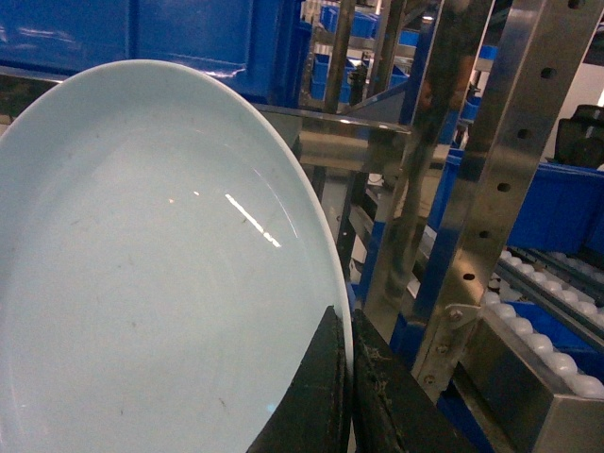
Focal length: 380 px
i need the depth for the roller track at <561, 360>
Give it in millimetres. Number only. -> 406
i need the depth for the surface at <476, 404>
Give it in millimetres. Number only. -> 411
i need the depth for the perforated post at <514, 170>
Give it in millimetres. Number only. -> 355
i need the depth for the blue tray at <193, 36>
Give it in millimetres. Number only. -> 337
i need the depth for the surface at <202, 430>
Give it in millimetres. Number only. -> 118
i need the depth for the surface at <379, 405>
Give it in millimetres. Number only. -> 68
